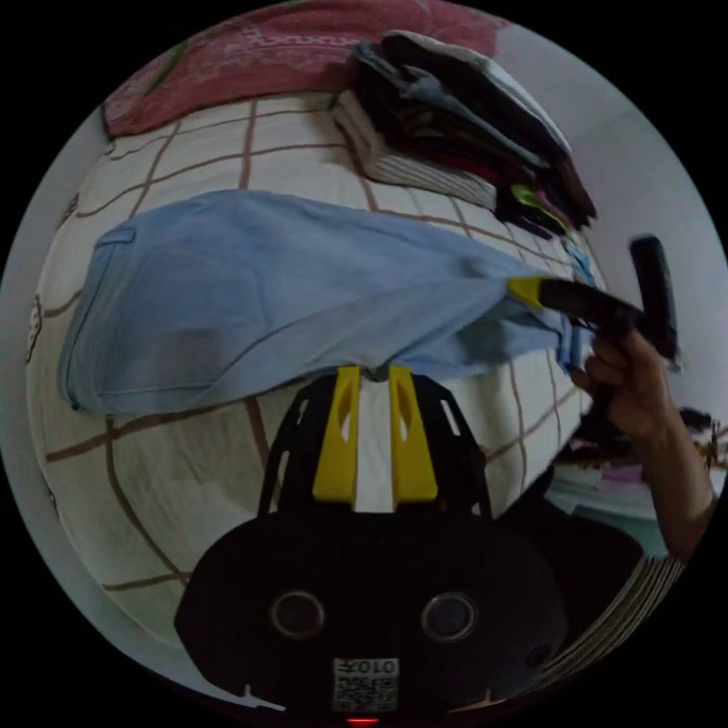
Q: What is the distance between the camera and the spot at 214,417?
A: 184 millimeters
Q: The spot at 378,462 vs the spot at 237,475: is the first one nearer the camera? Answer yes or no.
A: No
Q: How far is the spot at 259,276 from where the picture was taken?
A: 196 millimeters
Q: At what distance from the camera does the spot at 382,263 appear?
A: 253 millimeters
